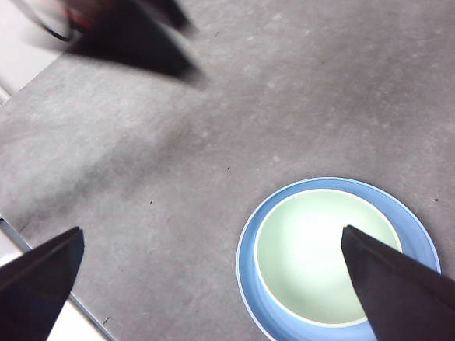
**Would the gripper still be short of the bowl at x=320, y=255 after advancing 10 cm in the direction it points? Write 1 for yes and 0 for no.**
1

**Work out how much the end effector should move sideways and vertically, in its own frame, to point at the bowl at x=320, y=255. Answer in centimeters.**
12 right and 18 down

